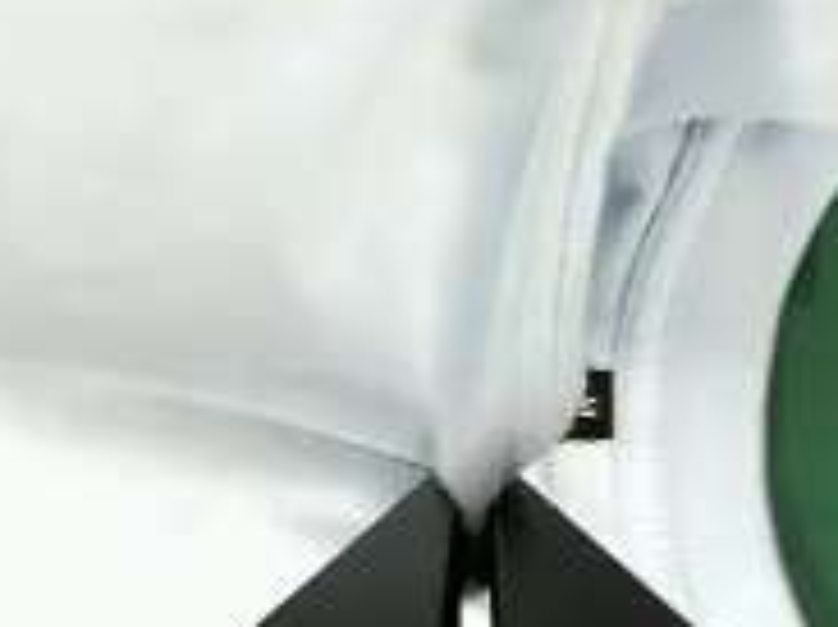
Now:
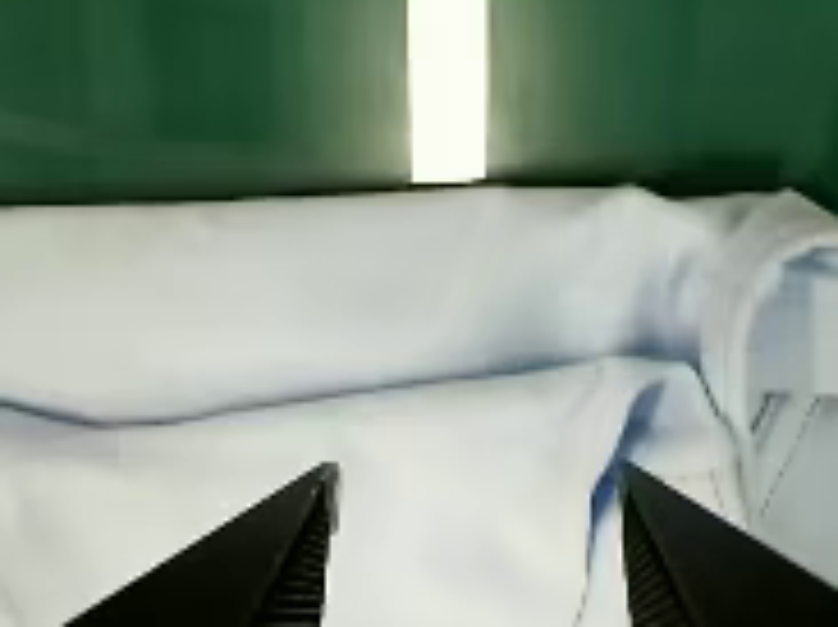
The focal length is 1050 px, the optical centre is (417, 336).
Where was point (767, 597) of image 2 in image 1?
on the gripper
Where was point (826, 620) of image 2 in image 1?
on the gripper
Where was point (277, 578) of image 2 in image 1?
on the gripper
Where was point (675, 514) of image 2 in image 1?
on the gripper
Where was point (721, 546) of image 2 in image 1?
on the gripper
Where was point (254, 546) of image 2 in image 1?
on the gripper
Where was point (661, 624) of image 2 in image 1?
on the gripper
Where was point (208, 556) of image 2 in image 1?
on the gripper
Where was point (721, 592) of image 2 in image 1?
on the gripper
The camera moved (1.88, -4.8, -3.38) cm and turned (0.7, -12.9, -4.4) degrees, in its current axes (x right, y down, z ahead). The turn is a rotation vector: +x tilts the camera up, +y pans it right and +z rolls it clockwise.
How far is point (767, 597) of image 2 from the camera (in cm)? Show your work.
Match in image 1: it moves with the camera, so can't triangulate
Estimated depth ~ 11.6 cm
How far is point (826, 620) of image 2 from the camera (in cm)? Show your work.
Match in image 1: it moves with the camera, so can't triangulate
Estimated depth ~ 11.0 cm
